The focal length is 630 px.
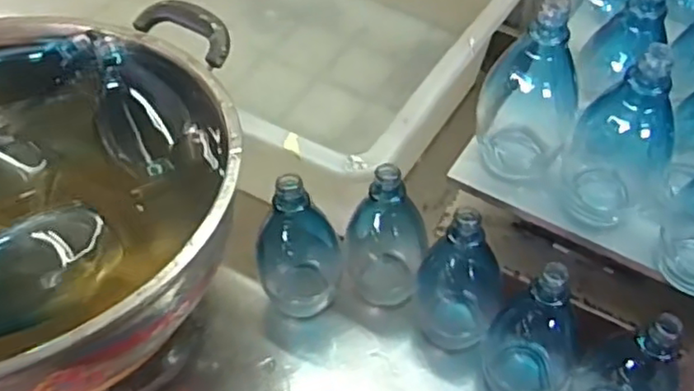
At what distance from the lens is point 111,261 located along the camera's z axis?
0.46m

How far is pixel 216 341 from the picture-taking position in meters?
0.57

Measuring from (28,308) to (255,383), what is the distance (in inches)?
7.42

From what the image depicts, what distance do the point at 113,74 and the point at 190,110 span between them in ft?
0.23

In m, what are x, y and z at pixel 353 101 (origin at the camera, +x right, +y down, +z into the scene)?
(0.010, -0.102, 0.712)

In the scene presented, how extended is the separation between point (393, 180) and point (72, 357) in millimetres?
255

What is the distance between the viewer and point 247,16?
799mm

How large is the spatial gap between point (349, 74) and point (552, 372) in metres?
0.40

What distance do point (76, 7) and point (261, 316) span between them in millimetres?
443

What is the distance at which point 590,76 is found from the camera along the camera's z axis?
1.670 ft

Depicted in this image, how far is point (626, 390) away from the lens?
493 millimetres

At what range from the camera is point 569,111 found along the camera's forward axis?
467 mm

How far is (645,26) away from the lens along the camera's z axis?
0.45m

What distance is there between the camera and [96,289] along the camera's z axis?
45.5 cm

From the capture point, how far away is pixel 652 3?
1.442 ft

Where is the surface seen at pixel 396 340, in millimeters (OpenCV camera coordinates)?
(47, 133, 570)

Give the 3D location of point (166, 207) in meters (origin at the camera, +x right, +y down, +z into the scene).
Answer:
(-0.130, 0.010, 0.484)
